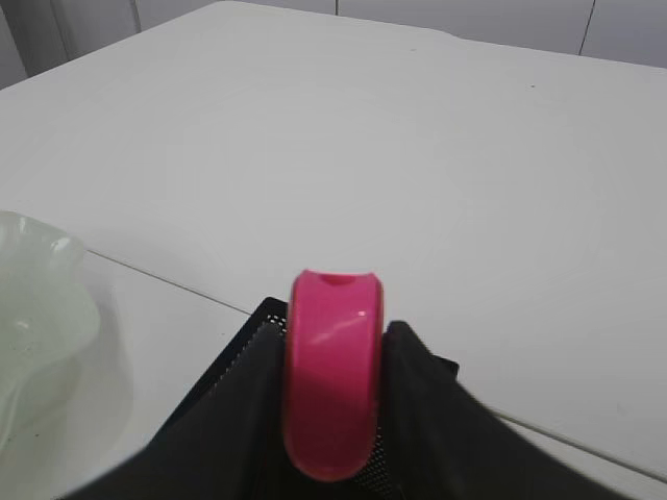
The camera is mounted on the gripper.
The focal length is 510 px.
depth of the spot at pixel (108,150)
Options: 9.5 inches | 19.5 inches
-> 19.5 inches
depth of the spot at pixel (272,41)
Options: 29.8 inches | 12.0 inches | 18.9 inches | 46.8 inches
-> 29.8 inches
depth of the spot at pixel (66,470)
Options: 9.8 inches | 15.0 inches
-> 9.8 inches
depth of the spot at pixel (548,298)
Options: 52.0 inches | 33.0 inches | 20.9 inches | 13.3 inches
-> 13.3 inches
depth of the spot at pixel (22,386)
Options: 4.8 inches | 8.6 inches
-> 8.6 inches
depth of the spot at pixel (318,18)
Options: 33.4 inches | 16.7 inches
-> 33.4 inches
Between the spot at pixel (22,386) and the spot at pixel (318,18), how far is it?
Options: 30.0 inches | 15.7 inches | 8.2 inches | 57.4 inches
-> 30.0 inches
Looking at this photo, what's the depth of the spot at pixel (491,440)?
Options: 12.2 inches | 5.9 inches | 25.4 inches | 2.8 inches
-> 2.8 inches
